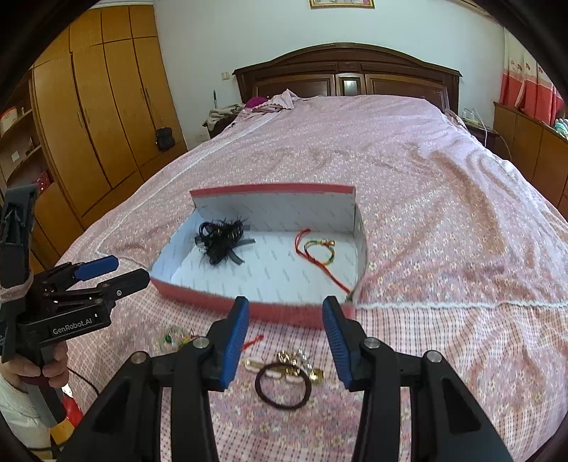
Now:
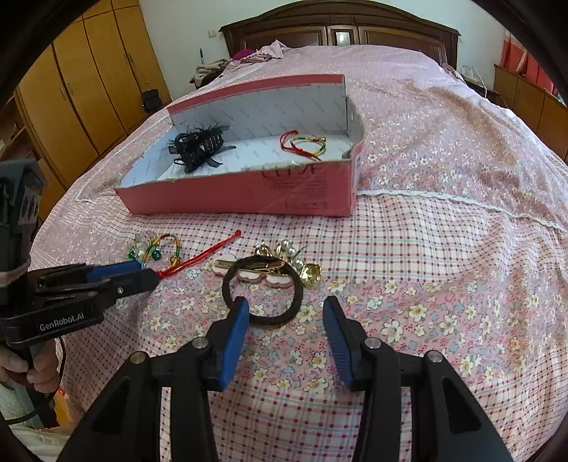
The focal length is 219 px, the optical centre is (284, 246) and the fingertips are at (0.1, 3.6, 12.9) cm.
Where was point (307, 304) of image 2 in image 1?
[313, 396]
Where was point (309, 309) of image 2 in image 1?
[314, 399]
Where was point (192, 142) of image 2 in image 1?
[217, 238]
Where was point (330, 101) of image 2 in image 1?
[341, 208]
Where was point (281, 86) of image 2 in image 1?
[298, 192]
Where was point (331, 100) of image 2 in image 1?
[342, 208]
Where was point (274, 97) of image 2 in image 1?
[291, 199]
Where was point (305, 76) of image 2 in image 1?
[320, 185]
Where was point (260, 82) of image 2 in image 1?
[278, 185]
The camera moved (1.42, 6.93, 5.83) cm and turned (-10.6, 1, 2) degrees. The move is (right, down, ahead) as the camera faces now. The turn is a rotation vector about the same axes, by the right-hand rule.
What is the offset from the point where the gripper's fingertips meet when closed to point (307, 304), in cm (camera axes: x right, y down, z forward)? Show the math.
Match in image 1: (313, 396)
Lens distortion: too large to triangulate
Depth ≈ 13.1 cm
Right of the camera = (x − centre x) × depth / focal length = (307 − 284) × 13.1 / 219 = 1.4 cm
Down from the camera = (y − centre y) × depth / focal length = (304 − 246) × 13.1 / 219 = 3.5 cm
From the fingertips = (right, down, depth) − fingertips = (1.4, 3.5, 13.1) − (0.1, 3.6, 12.9) = (1.3, -0.1, 0.2) cm
Is that point where the fingertips would close? yes
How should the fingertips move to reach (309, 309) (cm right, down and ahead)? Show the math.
Match in image 1: (314, 399)
Lens distortion: too large to triangulate
Depth ≈ 12.9 cm
Right of the camera = (x − centre x) × depth / focal length = (309 − 284) × 12.9 / 219 = 1.5 cm
Down from the camera = (y − centre y) × depth / focal length = (309 − 246) × 12.9 / 219 = 3.7 cm
From the fingertips = (right, down, depth) − fingertips = (1.5, 3.7, 12.9) − (0.1, 3.6, 12.9) = (1.4, 0.1, 0.0) cm
Is that point where the fingertips would close? yes
